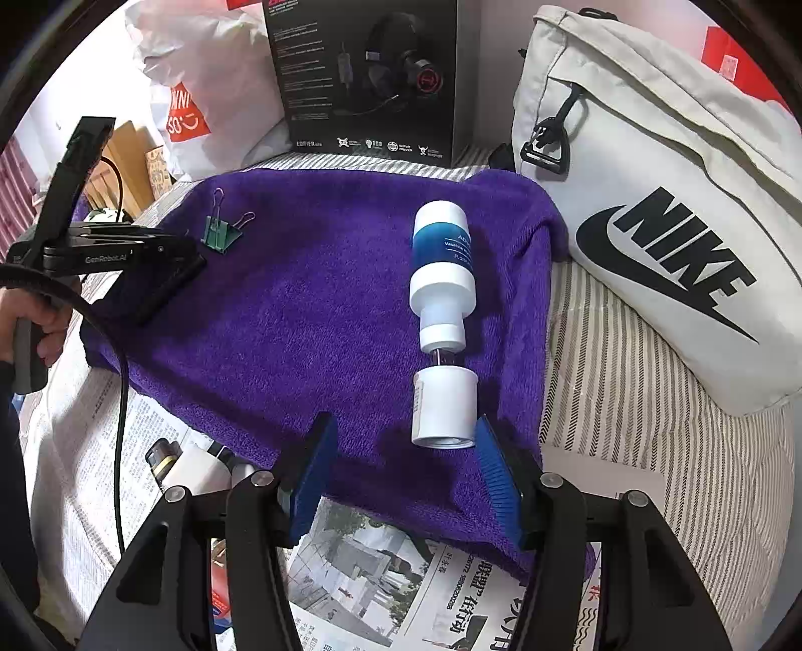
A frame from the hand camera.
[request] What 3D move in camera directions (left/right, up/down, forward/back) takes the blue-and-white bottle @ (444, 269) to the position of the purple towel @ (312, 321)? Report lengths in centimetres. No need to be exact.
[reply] 8 left, then 2 down, then 3 forward
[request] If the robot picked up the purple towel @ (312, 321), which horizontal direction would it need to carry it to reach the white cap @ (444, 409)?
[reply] right
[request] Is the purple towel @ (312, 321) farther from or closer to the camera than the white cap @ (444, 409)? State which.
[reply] farther
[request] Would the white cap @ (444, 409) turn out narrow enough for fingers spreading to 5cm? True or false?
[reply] true
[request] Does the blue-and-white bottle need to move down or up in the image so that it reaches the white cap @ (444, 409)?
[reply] down
